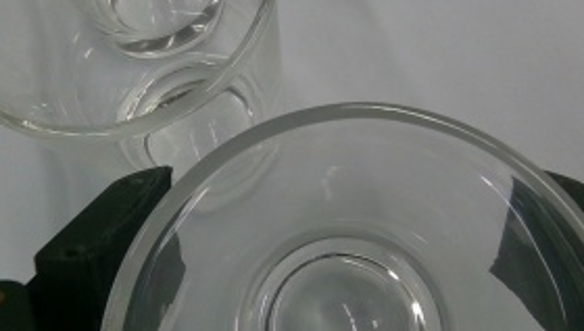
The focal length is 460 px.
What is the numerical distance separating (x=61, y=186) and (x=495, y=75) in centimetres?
17.7

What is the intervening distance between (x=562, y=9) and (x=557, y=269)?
0.155 m

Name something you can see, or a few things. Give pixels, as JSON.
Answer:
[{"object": "clear glass tumbler", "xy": [363, 298]}]

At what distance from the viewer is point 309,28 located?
0.195m

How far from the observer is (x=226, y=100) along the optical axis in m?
0.183

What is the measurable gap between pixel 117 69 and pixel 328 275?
129 mm

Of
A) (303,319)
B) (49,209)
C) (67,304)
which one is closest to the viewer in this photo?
(67,304)

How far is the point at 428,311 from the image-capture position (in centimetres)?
11.3

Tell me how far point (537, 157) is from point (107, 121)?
16.7 centimetres

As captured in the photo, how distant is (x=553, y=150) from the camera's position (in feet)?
0.544

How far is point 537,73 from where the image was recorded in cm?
17.8

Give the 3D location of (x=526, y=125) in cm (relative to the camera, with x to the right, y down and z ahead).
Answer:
(9.0, -1.5, 17.0)

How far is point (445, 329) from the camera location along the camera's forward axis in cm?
11.0

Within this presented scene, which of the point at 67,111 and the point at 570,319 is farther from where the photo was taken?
the point at 67,111

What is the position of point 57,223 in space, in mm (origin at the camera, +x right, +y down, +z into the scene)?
(-89, 22, 174)

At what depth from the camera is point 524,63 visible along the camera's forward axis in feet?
0.589

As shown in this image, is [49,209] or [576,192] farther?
[49,209]

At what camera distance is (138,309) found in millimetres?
73
